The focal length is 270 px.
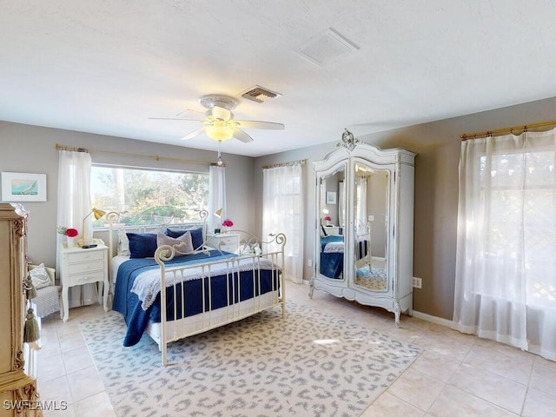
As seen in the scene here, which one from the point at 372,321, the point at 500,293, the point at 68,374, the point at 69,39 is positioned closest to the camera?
the point at 69,39

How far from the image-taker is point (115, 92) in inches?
94.7

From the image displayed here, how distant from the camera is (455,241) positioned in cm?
310

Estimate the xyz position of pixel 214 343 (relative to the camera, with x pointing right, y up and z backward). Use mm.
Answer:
(-637, -1347, -2727)

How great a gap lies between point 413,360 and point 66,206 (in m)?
4.35

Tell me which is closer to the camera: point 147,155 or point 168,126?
point 168,126

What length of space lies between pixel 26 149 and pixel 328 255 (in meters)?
4.09

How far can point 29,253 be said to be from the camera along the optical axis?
3.40 meters

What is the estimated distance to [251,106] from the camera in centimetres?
274

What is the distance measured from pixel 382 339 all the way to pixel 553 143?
7.91 feet

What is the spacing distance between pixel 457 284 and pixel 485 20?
259 cm

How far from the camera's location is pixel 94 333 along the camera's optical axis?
2938 millimetres

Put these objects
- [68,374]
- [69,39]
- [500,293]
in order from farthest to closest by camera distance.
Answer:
[500,293] → [68,374] → [69,39]

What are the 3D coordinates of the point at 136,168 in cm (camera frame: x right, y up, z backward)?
(-218, 62, -423)

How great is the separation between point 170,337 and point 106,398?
593 millimetres

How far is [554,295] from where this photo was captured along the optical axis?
2453 millimetres

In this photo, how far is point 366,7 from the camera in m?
1.35

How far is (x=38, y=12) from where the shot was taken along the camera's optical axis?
1.40m

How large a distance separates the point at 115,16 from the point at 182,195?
3507mm

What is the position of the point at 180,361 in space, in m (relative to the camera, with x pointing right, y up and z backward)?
(-0.86, -1.35, -2.40)

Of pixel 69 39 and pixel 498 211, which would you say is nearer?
pixel 69 39

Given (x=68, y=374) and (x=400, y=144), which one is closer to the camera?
(x=68, y=374)

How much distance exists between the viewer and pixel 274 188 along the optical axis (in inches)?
202
